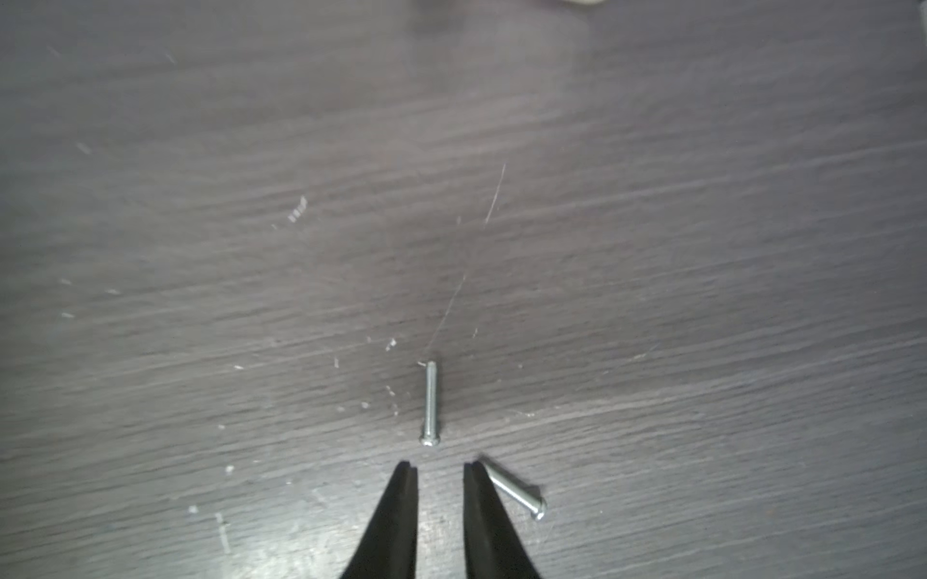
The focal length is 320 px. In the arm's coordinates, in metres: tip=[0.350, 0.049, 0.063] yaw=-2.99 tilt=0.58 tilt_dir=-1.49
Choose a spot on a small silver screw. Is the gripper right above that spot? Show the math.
Small silver screw: at (429, 439)
Where the gripper would land: (449, 426)
Gap right in the picture ~ -0.008 m
Gap up in the picture ~ -0.005 m
Picture right, in the arm's axes = (cos(yaw), sin(yaw)) = (cos(-2.99), sin(-2.99)) = (-0.989, -0.151)
Picture up, in the arm's axes = (-sin(yaw), cos(yaw)) = (0.151, -0.989)
Move = gap right * picture right + gap up * picture up = -0.008 * (-0.989, -0.151) + (-0.005) * (0.151, -0.989) = (0.007, 0.006) m
Target = tip + move = (0.350, 0.049) + (0.007, 0.006) = (0.357, 0.055) m
Length of the move = sqrt(0.007**2 + 0.006**2) = 0.009 m
Lined up (within 0.02 m)? 0.009 < 0.02, so yes
